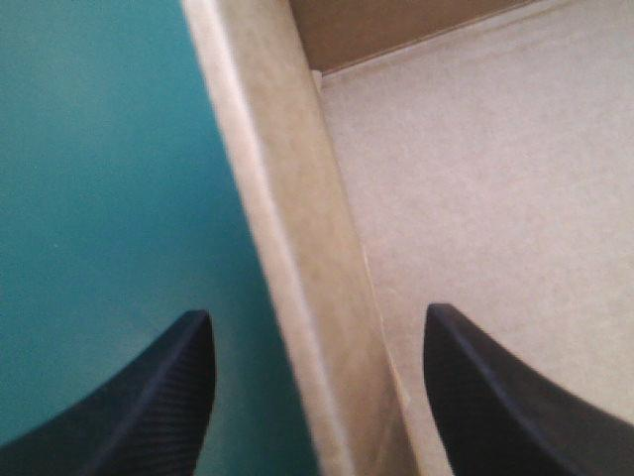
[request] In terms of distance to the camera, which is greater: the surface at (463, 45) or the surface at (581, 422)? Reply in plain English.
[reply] The farther one is the surface at (463, 45).
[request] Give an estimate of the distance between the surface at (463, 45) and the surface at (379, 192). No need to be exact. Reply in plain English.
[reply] Best guess: 5 cm.
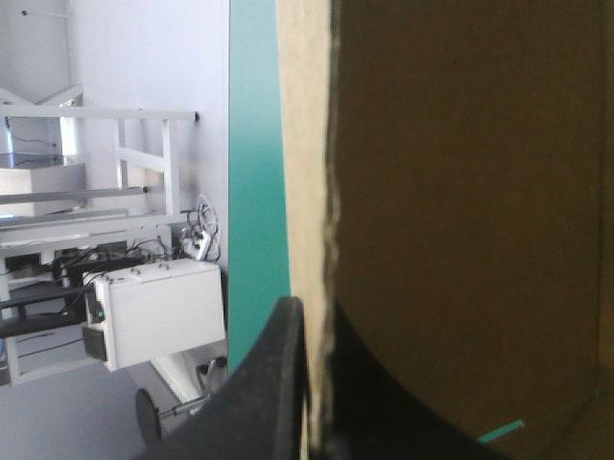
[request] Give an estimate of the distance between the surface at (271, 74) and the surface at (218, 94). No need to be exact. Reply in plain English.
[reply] Best guess: 203 cm.
